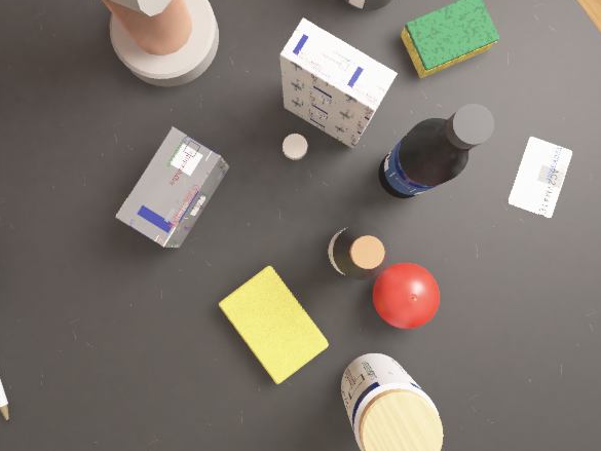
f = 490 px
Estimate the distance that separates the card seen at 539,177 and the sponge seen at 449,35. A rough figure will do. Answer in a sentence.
My estimate is 199 millimeters.

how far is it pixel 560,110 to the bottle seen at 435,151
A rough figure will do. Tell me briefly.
Around 283 millimeters.

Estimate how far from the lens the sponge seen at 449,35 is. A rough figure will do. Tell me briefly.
Depth: 561 millimeters.

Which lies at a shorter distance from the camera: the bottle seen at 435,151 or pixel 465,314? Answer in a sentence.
The nearer one is the bottle seen at 435,151.

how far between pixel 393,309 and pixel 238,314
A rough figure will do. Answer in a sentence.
They're about 172 millimeters apart.

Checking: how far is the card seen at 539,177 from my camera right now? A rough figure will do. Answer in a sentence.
I'd estimate 585 millimeters.

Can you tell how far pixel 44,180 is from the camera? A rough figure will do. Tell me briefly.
Roughly 580 millimeters from the viewpoint.

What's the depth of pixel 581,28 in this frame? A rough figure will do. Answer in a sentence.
Pixel 581,28 sits about 595 millimeters away.

